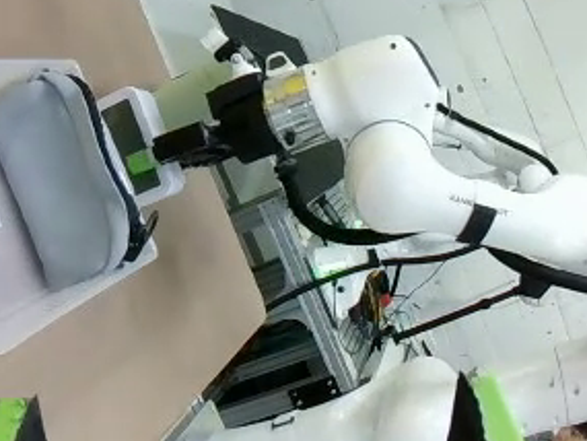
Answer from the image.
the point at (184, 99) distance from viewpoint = 0.988 m.
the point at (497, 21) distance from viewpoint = 2.913 m.
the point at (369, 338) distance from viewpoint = 2.132 m.
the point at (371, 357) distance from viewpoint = 2.108 m.
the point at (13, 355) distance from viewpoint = 0.574 m.
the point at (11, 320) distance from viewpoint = 0.540 m.
